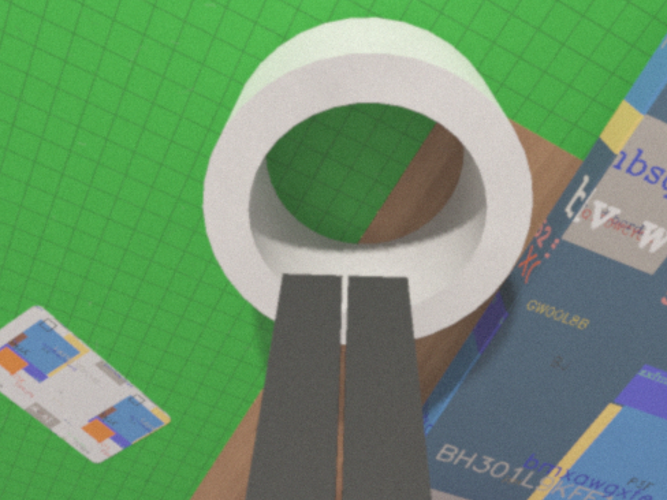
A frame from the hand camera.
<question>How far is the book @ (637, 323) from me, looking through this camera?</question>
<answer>Depth: 26.4 centimetres.</answer>
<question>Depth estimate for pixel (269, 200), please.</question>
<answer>I'd say 24.6 centimetres.</answer>
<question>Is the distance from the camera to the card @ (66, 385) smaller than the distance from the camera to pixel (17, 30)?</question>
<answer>no</answer>
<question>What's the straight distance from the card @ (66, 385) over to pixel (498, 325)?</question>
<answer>Looks like 20.3 centimetres.</answer>
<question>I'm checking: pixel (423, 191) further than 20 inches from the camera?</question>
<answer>no</answer>
